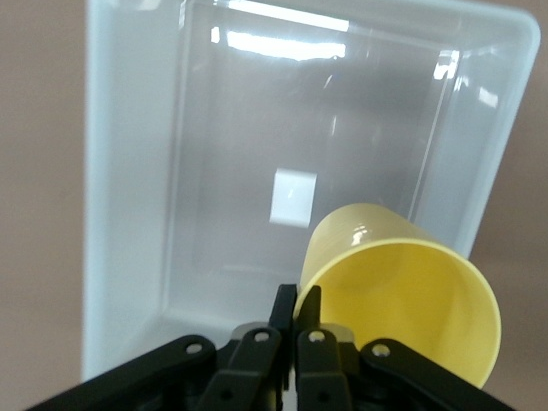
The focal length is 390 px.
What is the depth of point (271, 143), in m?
0.327
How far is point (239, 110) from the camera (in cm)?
32.1
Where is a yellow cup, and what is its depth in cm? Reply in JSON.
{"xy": [392, 283], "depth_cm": 22.8}
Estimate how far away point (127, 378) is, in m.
0.096
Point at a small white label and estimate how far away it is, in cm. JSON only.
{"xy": [294, 186], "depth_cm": 33.6}
